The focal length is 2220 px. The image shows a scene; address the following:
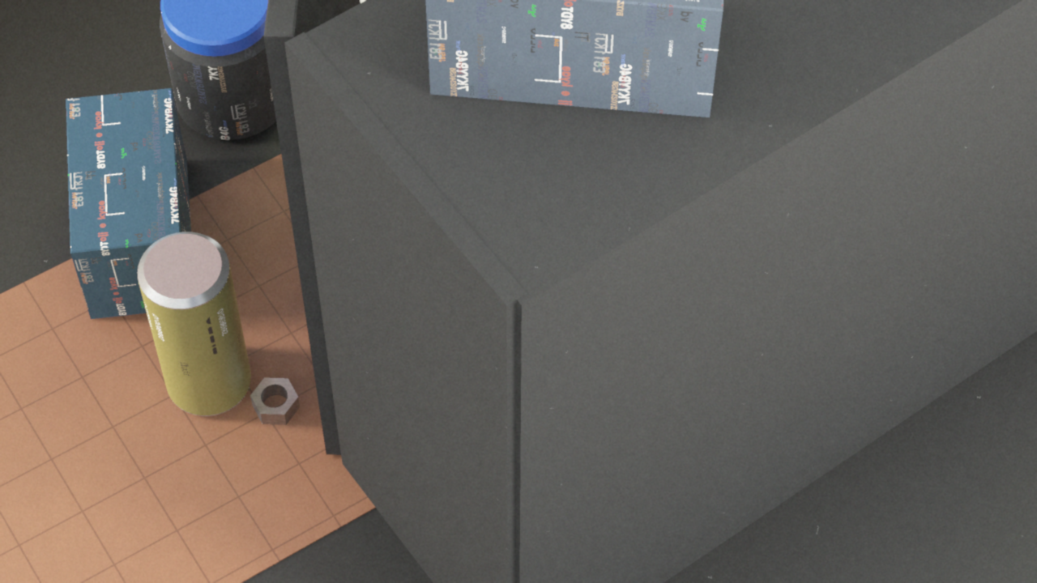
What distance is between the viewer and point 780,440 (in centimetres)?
126.5

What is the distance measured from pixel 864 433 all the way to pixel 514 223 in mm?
456

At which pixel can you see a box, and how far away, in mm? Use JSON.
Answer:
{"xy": [122, 191], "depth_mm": 1375}

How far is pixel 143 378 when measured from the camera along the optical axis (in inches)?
54.87

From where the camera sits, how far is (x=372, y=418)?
1239 mm

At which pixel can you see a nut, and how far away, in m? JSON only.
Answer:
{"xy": [270, 390], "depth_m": 1.381}

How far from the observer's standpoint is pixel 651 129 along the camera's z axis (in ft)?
3.248

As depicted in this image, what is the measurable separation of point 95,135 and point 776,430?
47.3cm

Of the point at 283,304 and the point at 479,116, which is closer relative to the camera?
the point at 479,116

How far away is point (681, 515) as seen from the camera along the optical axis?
1.254 m

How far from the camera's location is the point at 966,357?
136.5cm

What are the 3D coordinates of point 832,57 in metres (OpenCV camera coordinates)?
(0.143, -0.107, 1.012)

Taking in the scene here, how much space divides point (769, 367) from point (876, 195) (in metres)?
0.125

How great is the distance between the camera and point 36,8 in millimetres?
1555

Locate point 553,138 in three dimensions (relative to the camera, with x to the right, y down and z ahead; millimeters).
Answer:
(16, -68, 987)

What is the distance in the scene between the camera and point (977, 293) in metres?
1.291

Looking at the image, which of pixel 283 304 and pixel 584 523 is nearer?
pixel 584 523

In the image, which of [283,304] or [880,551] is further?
[283,304]
